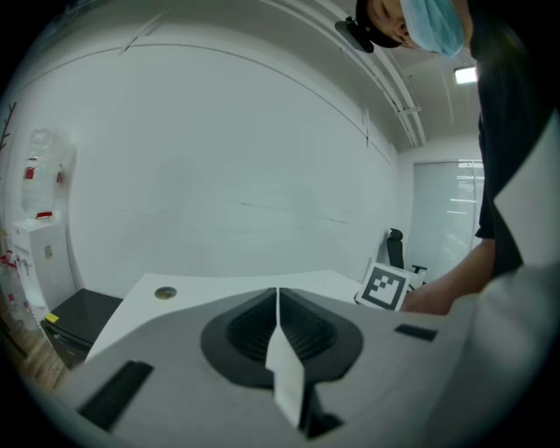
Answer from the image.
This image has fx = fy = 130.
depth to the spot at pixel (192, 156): 567 millimetres
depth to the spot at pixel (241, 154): 689 millimetres
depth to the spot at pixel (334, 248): 1158 millimetres
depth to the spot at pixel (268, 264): 843 millimetres
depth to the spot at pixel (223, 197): 675 millimetres
